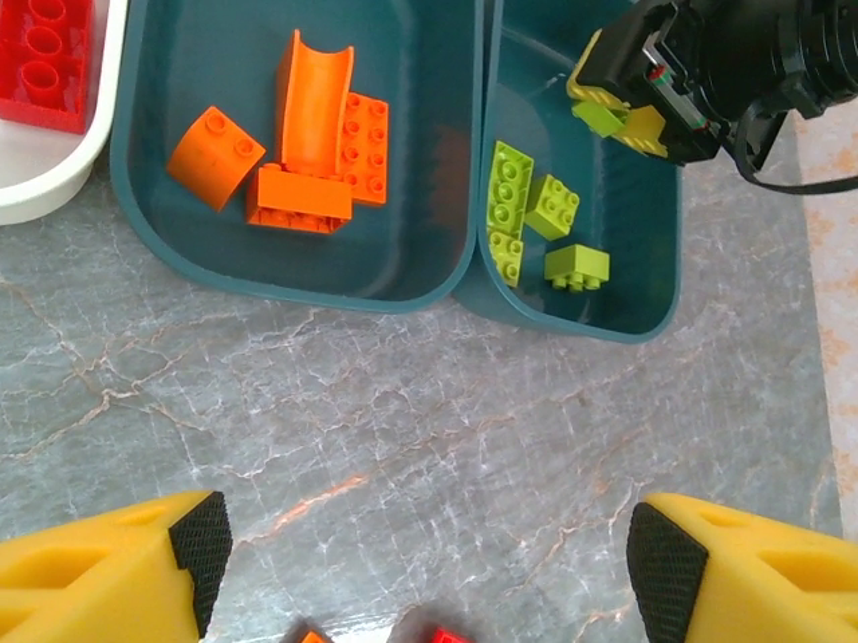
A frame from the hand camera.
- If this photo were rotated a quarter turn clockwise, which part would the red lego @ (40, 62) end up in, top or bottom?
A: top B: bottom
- A
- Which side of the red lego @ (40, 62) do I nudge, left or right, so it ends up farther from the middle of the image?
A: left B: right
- B
